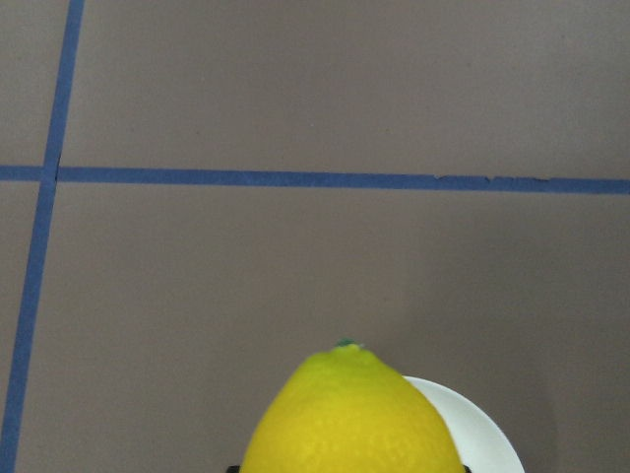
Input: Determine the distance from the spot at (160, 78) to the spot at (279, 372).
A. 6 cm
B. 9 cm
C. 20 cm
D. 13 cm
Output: C. 20 cm
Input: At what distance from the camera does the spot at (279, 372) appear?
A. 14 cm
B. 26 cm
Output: B. 26 cm
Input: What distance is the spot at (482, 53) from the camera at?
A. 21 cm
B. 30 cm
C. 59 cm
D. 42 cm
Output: B. 30 cm
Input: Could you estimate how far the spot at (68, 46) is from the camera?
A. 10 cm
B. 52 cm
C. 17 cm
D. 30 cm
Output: D. 30 cm
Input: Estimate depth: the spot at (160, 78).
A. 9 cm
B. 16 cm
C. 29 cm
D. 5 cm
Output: C. 29 cm
